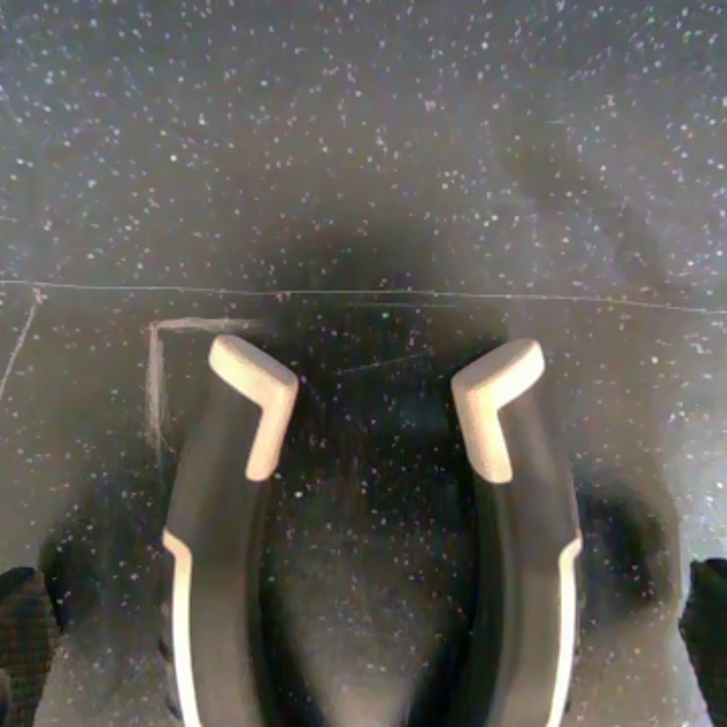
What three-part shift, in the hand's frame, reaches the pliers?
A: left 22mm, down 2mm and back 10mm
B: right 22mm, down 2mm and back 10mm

B: right 22mm, down 2mm and back 10mm

